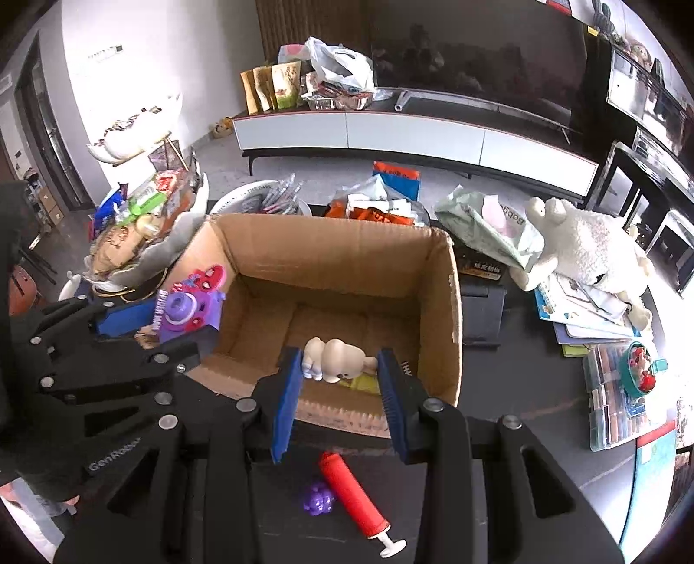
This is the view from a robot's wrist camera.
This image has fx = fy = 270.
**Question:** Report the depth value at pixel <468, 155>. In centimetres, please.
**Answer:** 104 centimetres.

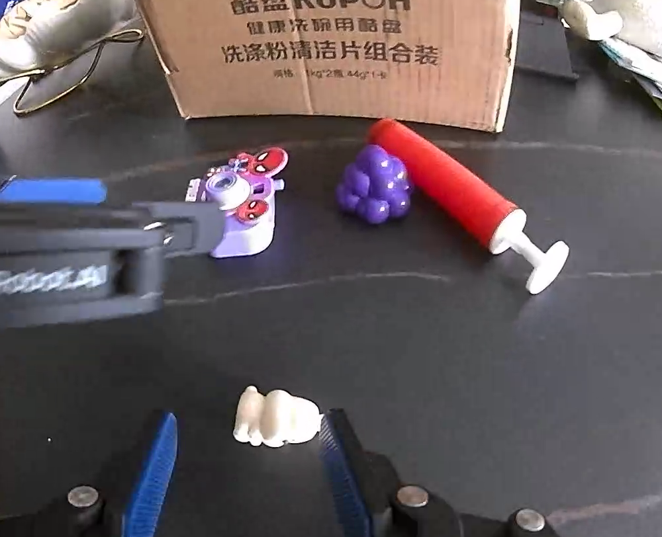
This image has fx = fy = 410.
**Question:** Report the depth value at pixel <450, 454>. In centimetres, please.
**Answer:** 14 centimetres.

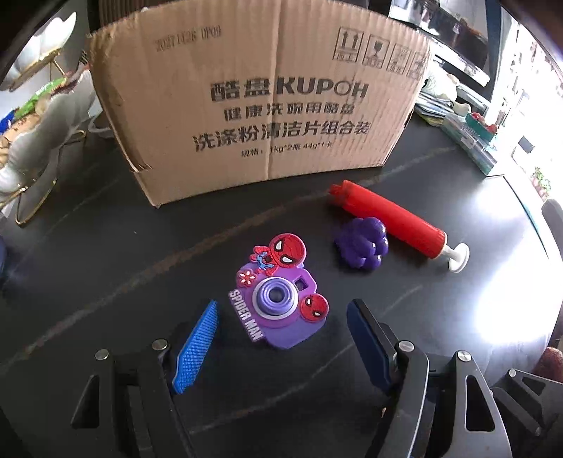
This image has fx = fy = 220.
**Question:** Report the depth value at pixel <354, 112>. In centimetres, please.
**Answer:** 13 centimetres.

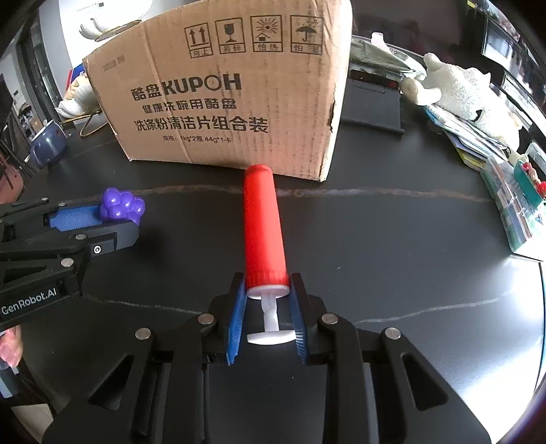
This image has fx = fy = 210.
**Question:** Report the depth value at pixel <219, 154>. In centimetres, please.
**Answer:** 18 centimetres.

